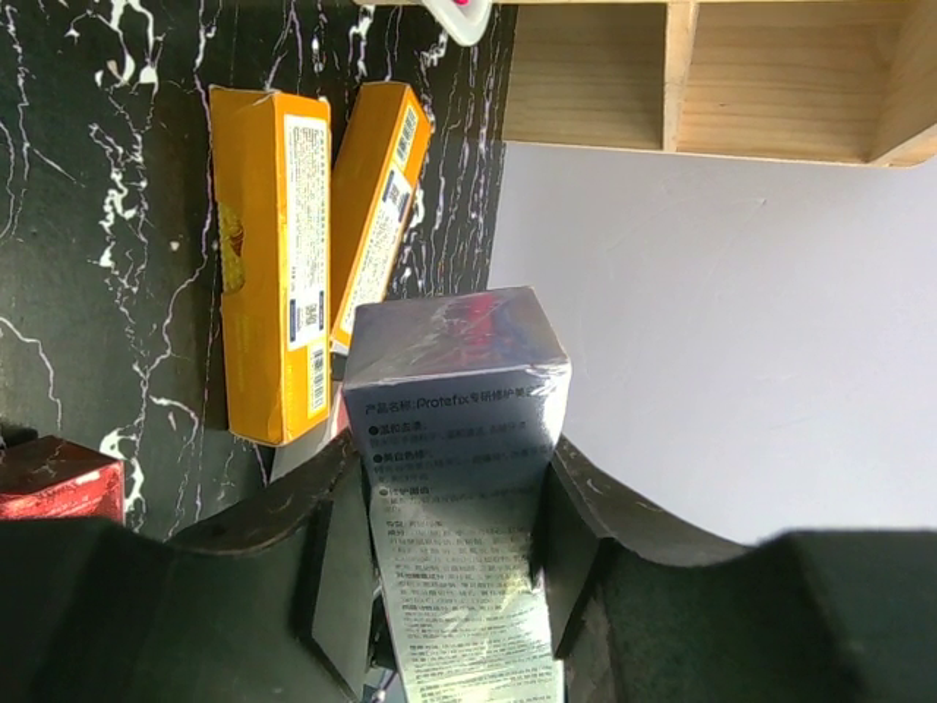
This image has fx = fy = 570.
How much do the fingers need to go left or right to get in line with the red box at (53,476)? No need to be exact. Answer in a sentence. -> Centering the tool tip on the red box at (53,476) calls for a sideways translation of 0.14 metres to the left.
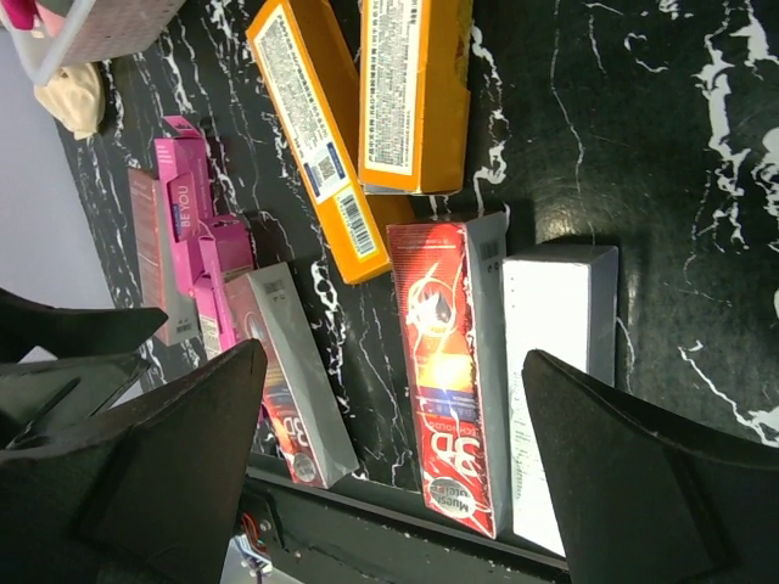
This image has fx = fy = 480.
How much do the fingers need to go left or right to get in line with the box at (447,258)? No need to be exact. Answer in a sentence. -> Centering the tool tip on the box at (447,258) calls for a sideways translation of 0.03 metres to the right.
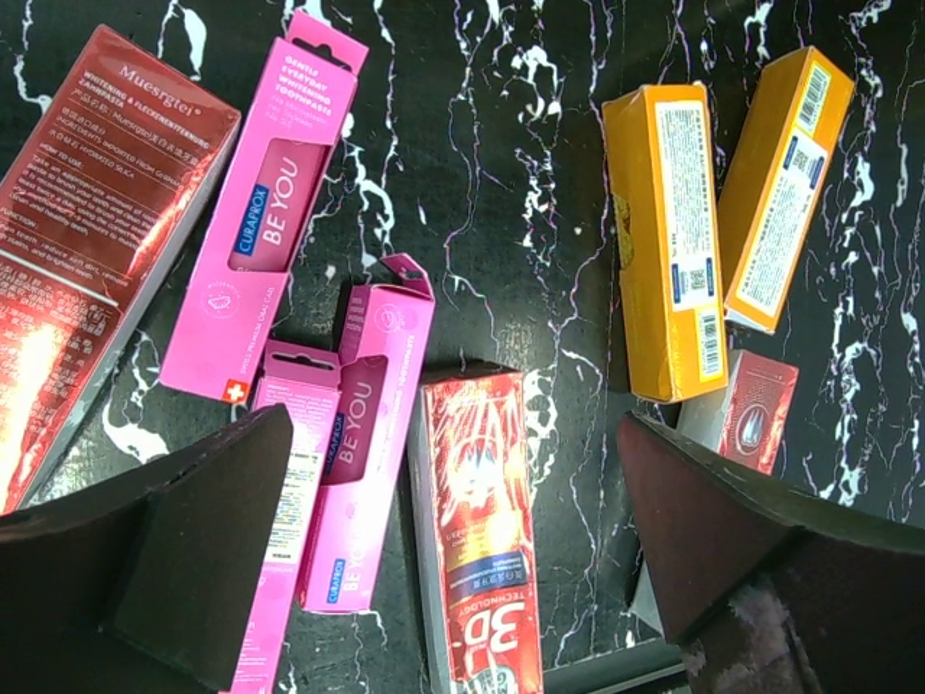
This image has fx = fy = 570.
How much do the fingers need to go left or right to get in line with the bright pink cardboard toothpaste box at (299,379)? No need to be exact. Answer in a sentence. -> Centering the tool tip on the bright pink cardboard toothpaste box at (299,379) calls for a sideways translation of 0.07 metres to the left.
